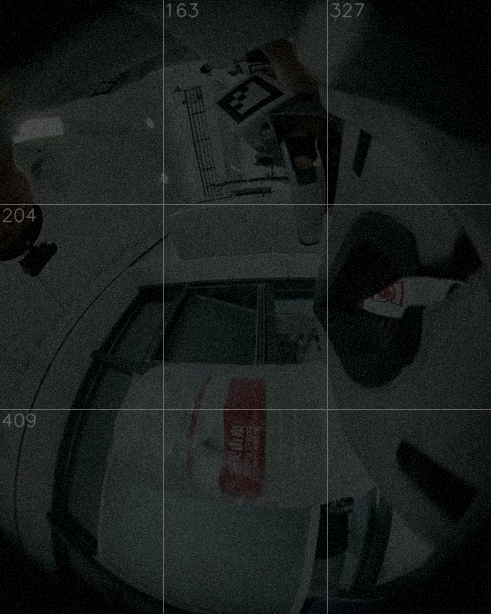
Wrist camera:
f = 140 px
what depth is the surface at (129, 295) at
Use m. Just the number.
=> 1.42
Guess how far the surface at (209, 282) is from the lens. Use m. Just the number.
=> 1.42
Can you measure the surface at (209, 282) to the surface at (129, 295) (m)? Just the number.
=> 0.99
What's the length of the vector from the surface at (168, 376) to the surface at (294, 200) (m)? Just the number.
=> 0.31
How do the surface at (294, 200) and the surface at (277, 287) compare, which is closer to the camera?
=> surface at (294, 200)
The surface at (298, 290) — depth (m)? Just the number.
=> 1.37
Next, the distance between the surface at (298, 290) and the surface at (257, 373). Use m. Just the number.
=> 1.27
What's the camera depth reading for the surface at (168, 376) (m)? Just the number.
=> 0.22
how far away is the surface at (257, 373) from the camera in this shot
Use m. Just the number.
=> 0.24
